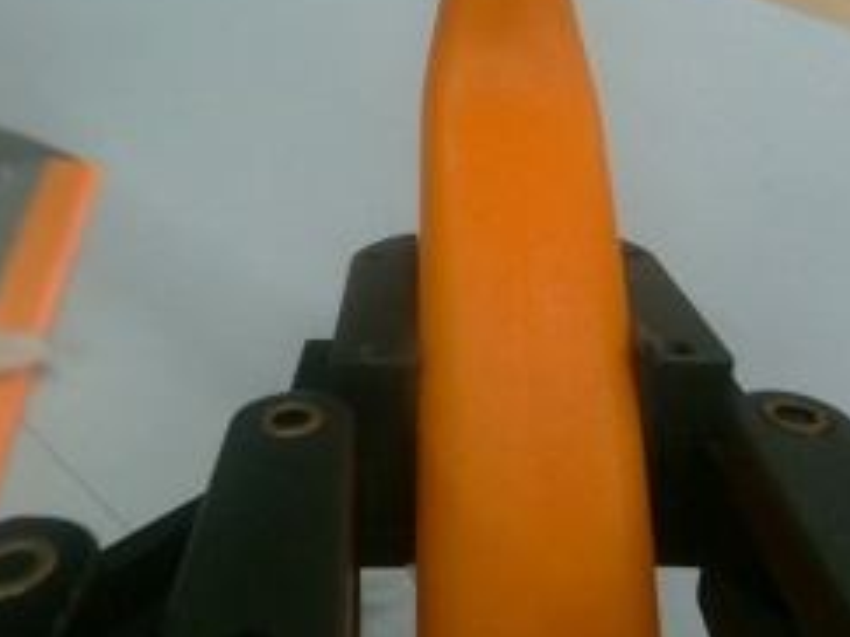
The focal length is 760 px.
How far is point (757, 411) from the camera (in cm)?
7.1
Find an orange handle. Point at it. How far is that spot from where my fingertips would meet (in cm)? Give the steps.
Where the fingertips would meet: pixel (489, 299), depth ~ 11.2 cm
Orange handle: pixel (536, 523), depth ~ 7.1 cm
Ahead = object depth - fingertip depth = 7.1 - 11.2 = -4.1 cm
Right of the fingertips ~ 0.1 cm
Down from the fingertips ~ 1.8 cm
Straight-line distance = sqrt(ahead**2 + right**2 + down**2) = sqrt((-4.1)**2 + 0.1**2 + 1.8**2) = 4.5 cm
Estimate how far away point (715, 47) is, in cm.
29.6
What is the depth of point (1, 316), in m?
0.227
